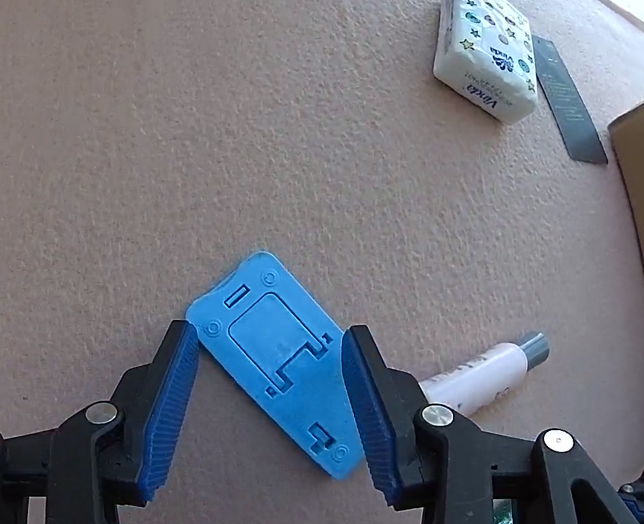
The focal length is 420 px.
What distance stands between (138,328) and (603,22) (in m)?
0.494

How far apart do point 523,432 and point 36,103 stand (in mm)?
249

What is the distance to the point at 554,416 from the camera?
0.181 meters

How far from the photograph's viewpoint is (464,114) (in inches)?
7.63

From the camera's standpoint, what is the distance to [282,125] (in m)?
0.155

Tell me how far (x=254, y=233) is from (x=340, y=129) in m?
0.057

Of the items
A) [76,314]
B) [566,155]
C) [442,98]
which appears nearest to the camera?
[76,314]

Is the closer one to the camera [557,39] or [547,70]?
[547,70]

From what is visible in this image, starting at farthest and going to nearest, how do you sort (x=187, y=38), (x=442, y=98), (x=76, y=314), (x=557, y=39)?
1. (x=557, y=39)
2. (x=442, y=98)
3. (x=187, y=38)
4. (x=76, y=314)

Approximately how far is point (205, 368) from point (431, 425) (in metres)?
0.077

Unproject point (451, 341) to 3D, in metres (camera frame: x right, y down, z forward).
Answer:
(0.053, 0.033, 0.165)

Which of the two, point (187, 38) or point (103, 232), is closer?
point (103, 232)

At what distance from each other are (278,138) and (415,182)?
0.198 ft

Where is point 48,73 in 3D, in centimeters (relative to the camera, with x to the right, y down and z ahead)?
(-10.3, -7.1, 12.4)

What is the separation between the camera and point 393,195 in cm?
16.7

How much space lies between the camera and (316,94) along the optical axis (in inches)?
6.45

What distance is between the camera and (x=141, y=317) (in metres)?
0.124

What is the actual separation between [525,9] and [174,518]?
367 mm

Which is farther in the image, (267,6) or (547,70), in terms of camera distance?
(547,70)

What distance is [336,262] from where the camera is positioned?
0.152m

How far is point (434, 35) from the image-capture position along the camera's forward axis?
20.1cm

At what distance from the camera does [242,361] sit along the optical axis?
12.8 cm

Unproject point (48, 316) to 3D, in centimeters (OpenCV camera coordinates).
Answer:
(-8.5, 1.9, 11.3)
